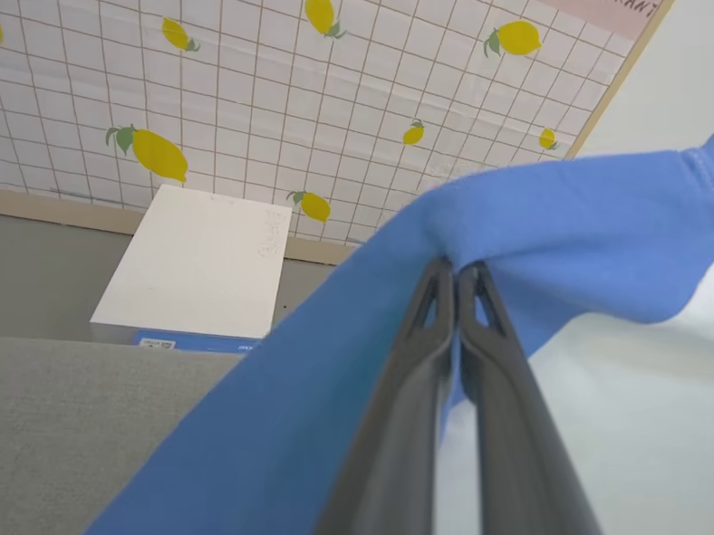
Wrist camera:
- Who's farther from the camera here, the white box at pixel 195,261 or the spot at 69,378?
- The white box at pixel 195,261 is further away.
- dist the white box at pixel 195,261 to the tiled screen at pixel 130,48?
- 0.301 m
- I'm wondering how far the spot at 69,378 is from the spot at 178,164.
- It's about 0.484 m.
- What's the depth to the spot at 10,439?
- Somewhere near 0.321 m.
